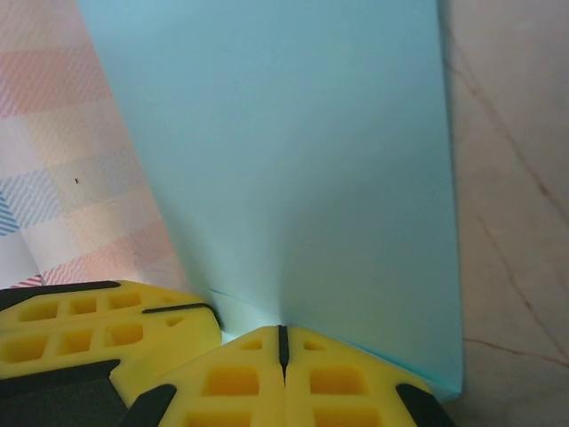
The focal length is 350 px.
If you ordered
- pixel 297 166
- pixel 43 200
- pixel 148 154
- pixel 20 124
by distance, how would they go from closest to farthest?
pixel 297 166, pixel 148 154, pixel 20 124, pixel 43 200

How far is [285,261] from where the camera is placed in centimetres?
8.1

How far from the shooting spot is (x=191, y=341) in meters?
0.107

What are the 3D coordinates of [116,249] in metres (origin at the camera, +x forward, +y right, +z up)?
(0.183, -0.086, -0.018)

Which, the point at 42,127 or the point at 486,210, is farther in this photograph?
the point at 42,127

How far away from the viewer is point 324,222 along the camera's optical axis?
6.8 centimetres

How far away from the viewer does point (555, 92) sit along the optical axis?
0.037m

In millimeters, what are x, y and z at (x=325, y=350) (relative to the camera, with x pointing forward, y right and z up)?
(77, 10, -30)

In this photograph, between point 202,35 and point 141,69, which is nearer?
point 202,35

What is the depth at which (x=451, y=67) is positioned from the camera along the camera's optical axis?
0.043m

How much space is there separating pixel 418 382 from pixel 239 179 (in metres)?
0.055

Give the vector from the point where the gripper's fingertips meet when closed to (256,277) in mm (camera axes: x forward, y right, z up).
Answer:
(1, -8, 18)

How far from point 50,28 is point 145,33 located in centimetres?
7.2

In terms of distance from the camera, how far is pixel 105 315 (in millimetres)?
107

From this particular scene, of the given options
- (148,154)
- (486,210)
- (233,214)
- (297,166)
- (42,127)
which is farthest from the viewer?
(42,127)

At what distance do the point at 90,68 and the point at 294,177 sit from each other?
0.093m

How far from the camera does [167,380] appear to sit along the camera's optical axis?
65 mm

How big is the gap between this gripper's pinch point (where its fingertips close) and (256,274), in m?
0.021

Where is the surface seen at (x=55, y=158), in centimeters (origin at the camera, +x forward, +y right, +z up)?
(19.9, -12.9, 3.2)

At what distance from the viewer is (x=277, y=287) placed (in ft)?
0.290

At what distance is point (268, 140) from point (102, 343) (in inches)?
2.86

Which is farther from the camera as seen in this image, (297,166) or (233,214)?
(233,214)

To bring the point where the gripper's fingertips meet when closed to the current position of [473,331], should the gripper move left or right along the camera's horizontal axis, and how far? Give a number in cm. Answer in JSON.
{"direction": "right", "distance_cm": 2.9}

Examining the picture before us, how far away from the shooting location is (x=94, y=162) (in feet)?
0.500

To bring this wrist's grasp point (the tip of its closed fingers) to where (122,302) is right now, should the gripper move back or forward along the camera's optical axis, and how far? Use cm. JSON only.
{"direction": "forward", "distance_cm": 2.7}
